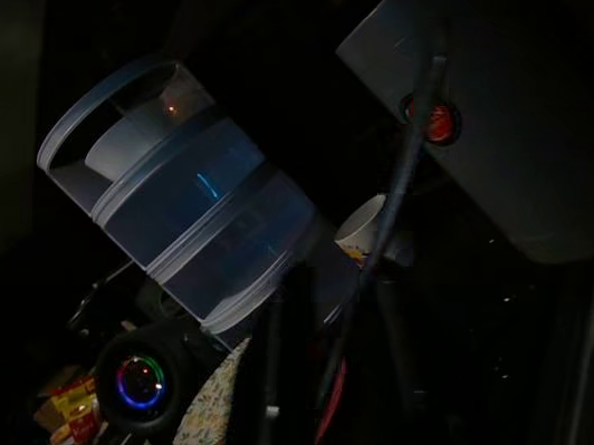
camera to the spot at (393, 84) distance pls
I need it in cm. That's 31 centimeters.
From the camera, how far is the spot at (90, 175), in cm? 53 centimeters, roughly.
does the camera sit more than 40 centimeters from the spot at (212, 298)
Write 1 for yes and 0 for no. 1
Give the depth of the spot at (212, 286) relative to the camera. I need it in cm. Depth: 54 centimeters.
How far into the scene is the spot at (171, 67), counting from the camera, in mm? Looks like 525 millimeters.
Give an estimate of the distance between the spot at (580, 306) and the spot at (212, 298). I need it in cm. Looks like 38 centimeters.
